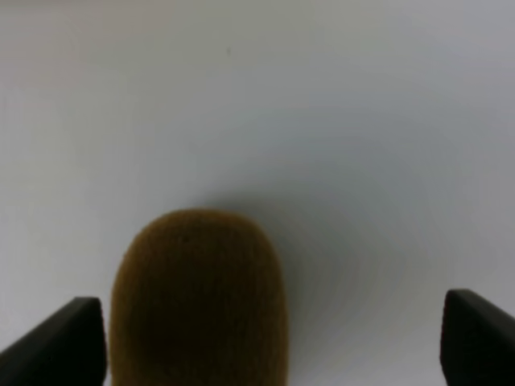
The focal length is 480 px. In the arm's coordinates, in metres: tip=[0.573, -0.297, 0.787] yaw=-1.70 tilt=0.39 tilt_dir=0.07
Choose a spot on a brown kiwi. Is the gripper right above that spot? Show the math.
Brown kiwi: pixel (199, 319)
Where the gripper would land: (278, 302)
Gap right in the image ≈ -0.021 m
Gap up in the image ≈ -0.003 m
Image right, in the arm's axes = (cos(yaw), sin(yaw)) = (cos(-1.70), sin(-1.70)) = (-0.129, -0.992)
Image up, in the arm's axes = (-sin(yaw), cos(yaw)) = (0.992, -0.129)
Move = gap right × image right + gap up × image up = -0.021 × (-0.129, -0.992) + (-0.003) × (0.992, -0.129) = (0.000, 0.021) m
New position = tip + move = (0.573, -0.297) + (0.000, 0.021) = (0.573, -0.276) m
Distance to move = √(0.000² + 0.021²) = 0.021 m
Lined up (within 0.02 m)? 0.021 ≥ 0.02, so no
